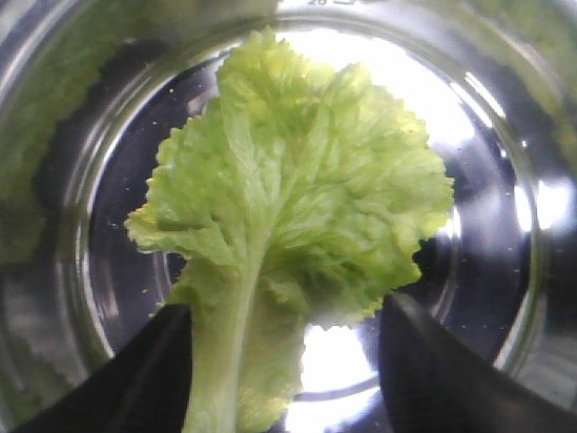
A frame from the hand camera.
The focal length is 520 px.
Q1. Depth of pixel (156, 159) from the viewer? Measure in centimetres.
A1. 21.8

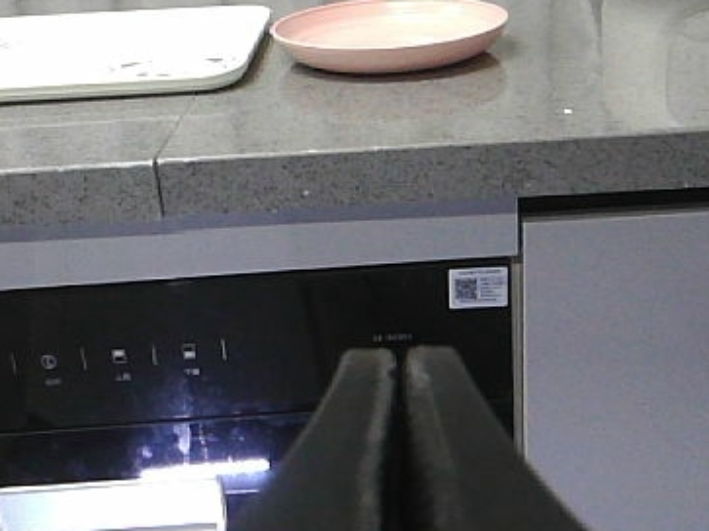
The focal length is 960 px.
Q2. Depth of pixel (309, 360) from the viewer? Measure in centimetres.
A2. 68.5

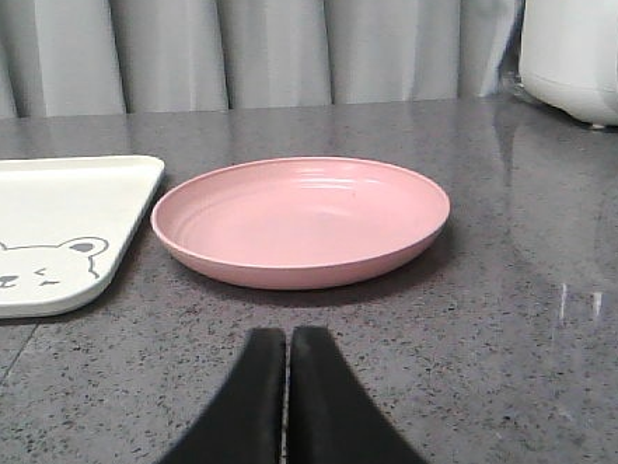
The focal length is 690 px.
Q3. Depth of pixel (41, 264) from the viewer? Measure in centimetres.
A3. 44.7

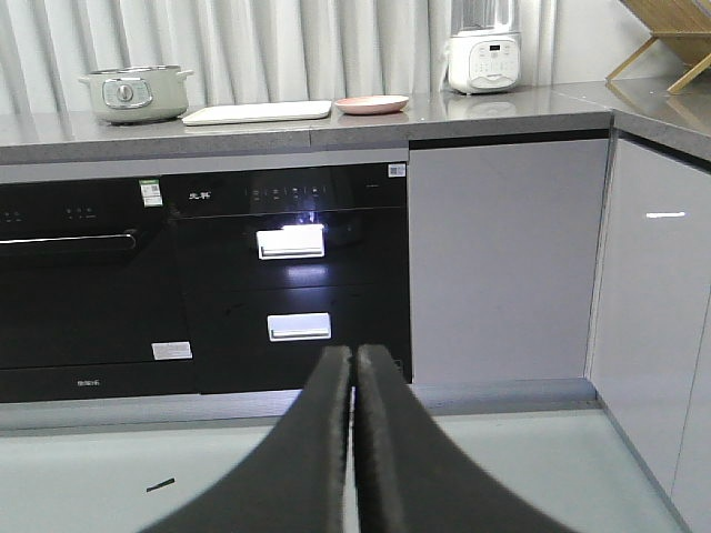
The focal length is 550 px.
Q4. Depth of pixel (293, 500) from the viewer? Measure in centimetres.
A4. 6.4

